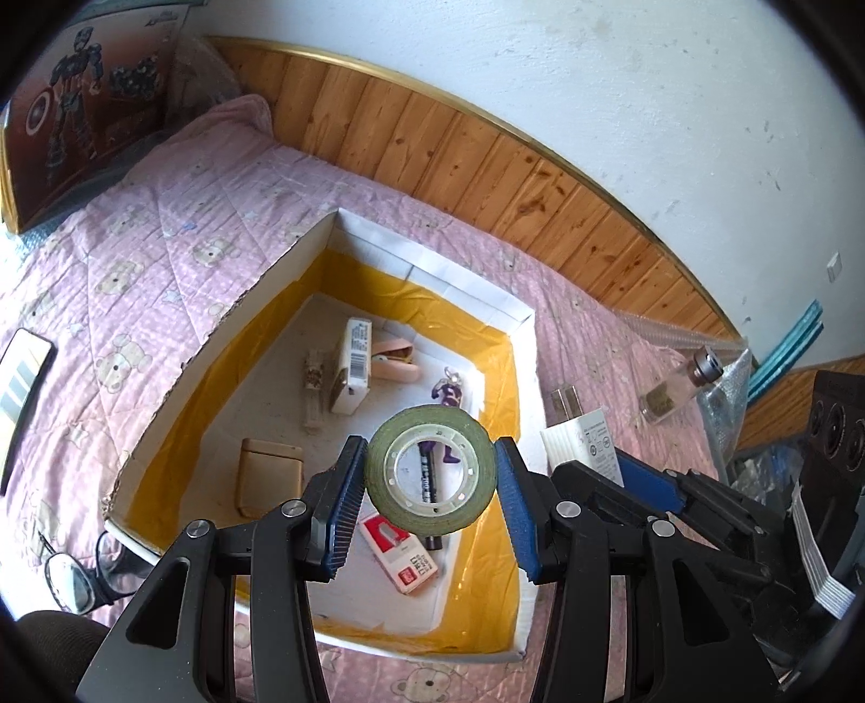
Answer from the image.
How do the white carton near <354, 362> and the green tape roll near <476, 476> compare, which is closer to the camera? It's the green tape roll.
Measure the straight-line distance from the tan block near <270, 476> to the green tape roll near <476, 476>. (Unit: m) roughly 0.154 meters
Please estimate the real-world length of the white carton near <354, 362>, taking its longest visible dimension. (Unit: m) 0.089 meters.
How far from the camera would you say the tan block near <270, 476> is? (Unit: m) Close to 0.196 meters.
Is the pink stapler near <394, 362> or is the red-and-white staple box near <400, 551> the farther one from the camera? The pink stapler sits farther back.
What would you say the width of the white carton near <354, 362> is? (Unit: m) I'd put it at 0.028 meters.
